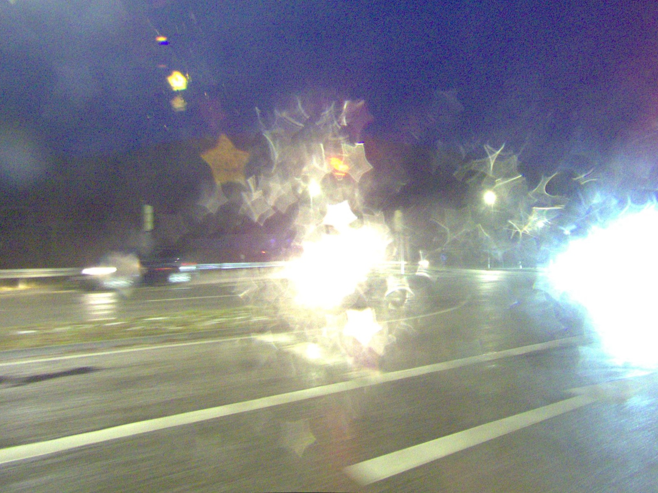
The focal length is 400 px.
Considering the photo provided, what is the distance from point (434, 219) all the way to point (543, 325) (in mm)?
21875

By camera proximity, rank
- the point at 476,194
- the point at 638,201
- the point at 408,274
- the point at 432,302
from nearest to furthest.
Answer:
the point at 432,302 < the point at 408,274 < the point at 638,201 < the point at 476,194

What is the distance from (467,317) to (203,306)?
5955 mm

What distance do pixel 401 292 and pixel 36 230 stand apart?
56.2 feet

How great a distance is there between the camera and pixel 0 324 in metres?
6.39

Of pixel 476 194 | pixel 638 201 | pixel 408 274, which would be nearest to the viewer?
pixel 408 274

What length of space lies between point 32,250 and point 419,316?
717 inches

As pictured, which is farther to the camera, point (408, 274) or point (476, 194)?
point (476, 194)

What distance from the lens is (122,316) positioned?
7362 mm

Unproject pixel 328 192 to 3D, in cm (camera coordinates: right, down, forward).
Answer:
(-1, -122, 946)

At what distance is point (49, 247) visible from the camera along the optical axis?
1877 centimetres

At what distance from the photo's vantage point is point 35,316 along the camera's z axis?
7.80 m

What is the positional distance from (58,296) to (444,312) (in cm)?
1052

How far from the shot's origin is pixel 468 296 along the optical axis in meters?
12.0

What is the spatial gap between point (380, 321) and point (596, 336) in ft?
12.1

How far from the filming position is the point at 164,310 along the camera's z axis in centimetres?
783

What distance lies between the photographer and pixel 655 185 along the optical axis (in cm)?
2205

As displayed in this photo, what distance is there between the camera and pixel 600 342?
6.76 meters

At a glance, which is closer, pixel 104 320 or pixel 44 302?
pixel 104 320

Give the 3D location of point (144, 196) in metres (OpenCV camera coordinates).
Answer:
(-8.72, -2.27, 18.77)

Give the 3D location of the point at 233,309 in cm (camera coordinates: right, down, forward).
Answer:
(-193, 122, 806)

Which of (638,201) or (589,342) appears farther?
(638,201)

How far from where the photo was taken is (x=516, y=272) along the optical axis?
38027mm
